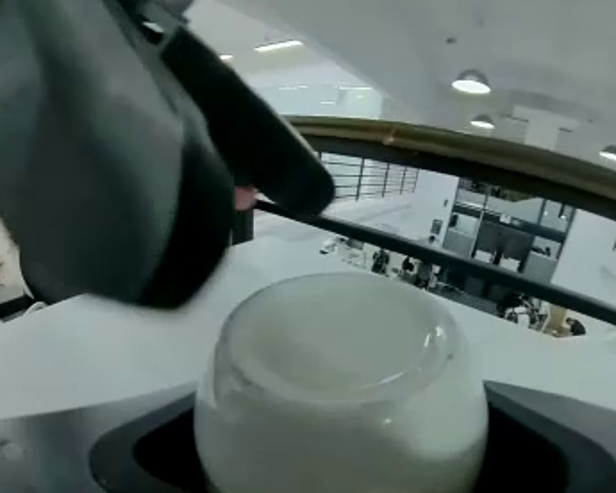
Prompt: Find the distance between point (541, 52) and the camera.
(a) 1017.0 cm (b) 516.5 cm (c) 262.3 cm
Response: (c) 262.3 cm

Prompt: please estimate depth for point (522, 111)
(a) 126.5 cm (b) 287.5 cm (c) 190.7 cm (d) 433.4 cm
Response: (d) 433.4 cm

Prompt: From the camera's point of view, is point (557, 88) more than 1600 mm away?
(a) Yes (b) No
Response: (a) Yes

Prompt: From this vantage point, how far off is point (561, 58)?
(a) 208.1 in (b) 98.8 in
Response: (b) 98.8 in

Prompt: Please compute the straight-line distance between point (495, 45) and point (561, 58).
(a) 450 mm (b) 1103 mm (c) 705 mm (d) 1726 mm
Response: (b) 1103 mm

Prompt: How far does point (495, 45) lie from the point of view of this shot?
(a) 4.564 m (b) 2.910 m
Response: (b) 2.910 m

